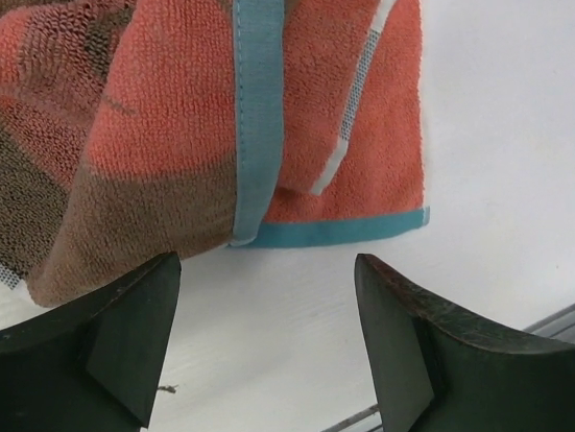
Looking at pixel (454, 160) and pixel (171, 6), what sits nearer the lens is pixel (171, 6).
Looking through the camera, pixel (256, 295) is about 20.8 centimetres away.
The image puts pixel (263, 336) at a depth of 21.4 centimetres.
